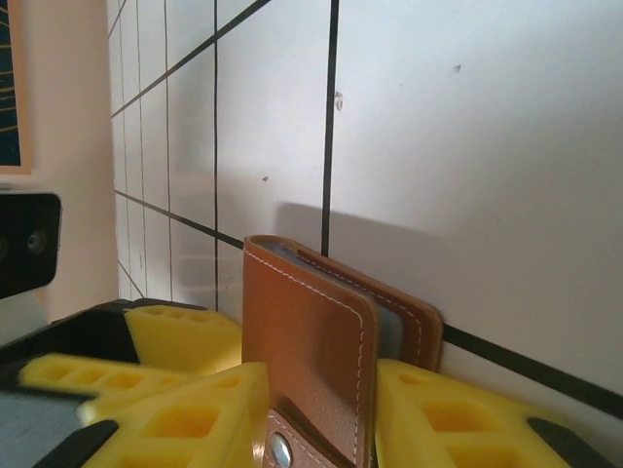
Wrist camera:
far object the card holder at [311, 341] vs point [245, 261]:
point [245, 261]
less depth (point [457, 77] vs point [173, 63]):
point [457, 77]
sensor-to-point [319, 264] distance (cm):
12.1
point [595, 242] distance from viewpoint (cm):
6.1
point [233, 164] depth (cm):
18.2
point [268, 18] range from camera (cm):
14.5
